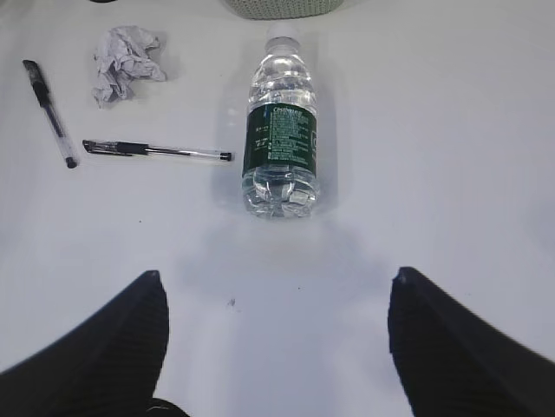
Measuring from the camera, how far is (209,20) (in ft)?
1.501

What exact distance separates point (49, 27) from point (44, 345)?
34.9 cm

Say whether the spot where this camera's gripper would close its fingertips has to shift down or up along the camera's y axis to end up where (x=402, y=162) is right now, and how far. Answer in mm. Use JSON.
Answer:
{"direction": "up", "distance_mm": 52}

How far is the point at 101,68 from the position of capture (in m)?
0.417

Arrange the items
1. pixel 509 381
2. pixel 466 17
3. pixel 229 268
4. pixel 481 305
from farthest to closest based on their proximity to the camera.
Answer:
pixel 466 17 → pixel 229 268 → pixel 481 305 → pixel 509 381

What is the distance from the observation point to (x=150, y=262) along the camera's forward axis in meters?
0.377

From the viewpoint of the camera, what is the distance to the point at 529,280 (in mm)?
323

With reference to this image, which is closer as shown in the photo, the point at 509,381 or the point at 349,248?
the point at 509,381

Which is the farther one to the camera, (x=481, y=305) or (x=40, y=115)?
(x=40, y=115)

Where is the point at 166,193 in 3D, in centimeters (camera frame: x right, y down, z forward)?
(-10.4, 0.1, 39.6)

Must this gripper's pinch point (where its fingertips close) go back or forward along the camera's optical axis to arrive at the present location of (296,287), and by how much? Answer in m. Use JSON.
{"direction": "forward", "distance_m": 0.228}

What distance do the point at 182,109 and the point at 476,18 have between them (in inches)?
11.60

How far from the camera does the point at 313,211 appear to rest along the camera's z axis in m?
0.369

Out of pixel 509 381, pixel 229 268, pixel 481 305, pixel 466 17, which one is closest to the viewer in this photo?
pixel 509 381

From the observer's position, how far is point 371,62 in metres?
0.409

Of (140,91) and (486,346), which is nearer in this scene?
(486,346)

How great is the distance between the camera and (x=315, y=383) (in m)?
0.324

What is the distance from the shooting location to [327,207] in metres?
0.368

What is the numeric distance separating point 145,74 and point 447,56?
0.290 metres

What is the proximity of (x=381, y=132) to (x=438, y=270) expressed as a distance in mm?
128

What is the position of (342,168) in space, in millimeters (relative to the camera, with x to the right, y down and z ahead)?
(57, -21, 377)

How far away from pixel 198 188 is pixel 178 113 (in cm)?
8.5

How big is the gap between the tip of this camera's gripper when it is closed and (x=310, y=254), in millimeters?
239

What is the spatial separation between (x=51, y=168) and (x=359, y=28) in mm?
336

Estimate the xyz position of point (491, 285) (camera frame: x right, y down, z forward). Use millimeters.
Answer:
(161, 71, 327)

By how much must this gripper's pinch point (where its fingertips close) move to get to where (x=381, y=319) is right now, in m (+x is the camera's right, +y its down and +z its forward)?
(0.081, 0.073, 0.210)

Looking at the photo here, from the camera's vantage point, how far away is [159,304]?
0.111m
